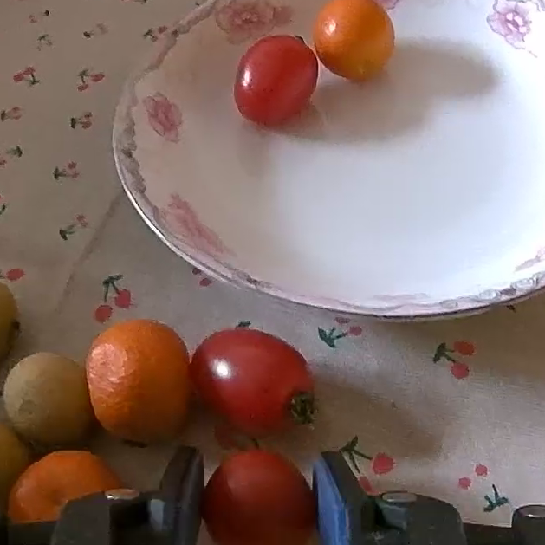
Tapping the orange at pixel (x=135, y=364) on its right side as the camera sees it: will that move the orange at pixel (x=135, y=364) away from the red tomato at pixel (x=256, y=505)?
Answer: Yes
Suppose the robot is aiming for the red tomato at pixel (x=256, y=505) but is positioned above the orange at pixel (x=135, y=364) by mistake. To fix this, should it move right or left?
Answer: Right
